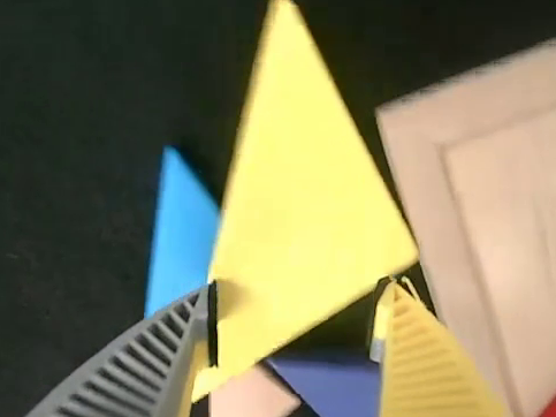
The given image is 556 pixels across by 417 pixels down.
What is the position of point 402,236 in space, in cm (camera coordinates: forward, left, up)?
(12.7, -2.9, -0.7)

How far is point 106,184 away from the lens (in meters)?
0.122

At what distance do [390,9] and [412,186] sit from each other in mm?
39

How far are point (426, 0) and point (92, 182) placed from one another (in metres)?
0.084

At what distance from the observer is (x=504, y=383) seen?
0.146 metres

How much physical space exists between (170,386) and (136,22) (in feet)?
0.243

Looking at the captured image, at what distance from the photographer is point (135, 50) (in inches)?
4.41

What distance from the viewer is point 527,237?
0.132 m

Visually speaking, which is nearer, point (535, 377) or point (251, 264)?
point (251, 264)

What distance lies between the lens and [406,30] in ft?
0.376

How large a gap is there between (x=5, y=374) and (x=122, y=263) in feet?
0.158

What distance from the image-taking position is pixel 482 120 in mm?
122

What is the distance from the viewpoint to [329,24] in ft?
0.372

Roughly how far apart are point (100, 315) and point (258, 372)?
4.4 centimetres

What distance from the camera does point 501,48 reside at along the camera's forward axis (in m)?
0.117

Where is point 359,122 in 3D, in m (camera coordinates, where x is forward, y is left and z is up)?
(0.121, -0.018, 0.019)

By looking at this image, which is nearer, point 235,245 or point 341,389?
point 235,245

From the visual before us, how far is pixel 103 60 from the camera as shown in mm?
112

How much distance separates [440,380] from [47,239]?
3.68 inches

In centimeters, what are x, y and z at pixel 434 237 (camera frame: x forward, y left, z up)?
(13.0, -3.8, -0.7)

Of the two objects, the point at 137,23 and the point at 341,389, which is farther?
the point at 341,389
